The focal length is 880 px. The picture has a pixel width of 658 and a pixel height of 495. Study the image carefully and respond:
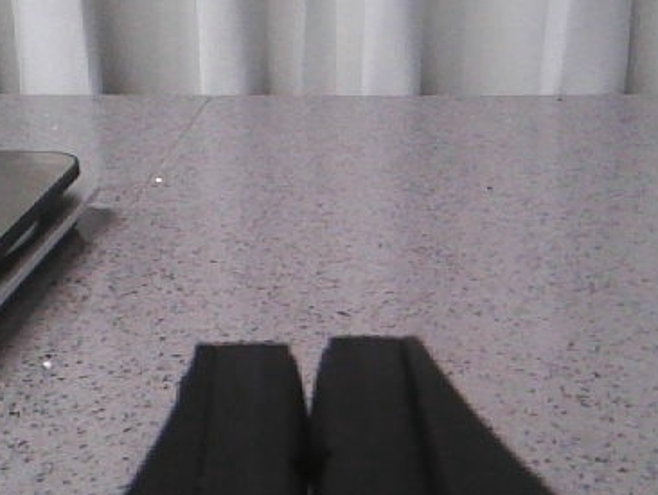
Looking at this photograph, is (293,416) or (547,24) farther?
(547,24)

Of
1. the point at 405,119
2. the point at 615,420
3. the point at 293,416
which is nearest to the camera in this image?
the point at 293,416

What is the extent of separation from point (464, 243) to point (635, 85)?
1.167ft

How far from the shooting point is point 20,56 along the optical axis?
72.8 centimetres

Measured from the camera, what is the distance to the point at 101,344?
0.353 meters

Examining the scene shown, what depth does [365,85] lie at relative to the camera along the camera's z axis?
0.715 metres

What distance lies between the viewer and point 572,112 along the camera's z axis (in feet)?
2.131

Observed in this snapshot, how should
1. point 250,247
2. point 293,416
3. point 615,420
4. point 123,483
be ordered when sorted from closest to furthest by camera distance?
point 293,416 < point 123,483 < point 615,420 < point 250,247

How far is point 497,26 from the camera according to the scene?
0.713 metres

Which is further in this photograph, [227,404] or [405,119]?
[405,119]

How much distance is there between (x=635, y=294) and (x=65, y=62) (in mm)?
505

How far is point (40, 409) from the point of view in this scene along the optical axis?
12.39 inches

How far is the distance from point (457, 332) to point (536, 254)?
87 mm

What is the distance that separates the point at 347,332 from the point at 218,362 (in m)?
0.267

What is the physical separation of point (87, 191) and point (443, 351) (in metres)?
0.207

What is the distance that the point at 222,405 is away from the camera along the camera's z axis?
0.300 feet

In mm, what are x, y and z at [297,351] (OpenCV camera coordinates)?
(-12, 41, 351)

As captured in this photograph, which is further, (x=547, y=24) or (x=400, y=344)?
(x=547, y=24)

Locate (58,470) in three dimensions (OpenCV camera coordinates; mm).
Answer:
(-86, 70, 287)

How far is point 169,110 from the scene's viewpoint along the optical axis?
2.194ft

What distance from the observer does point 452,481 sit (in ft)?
0.259

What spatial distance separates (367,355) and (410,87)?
631 millimetres

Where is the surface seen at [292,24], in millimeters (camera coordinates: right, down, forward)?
(-30, -184, 718)
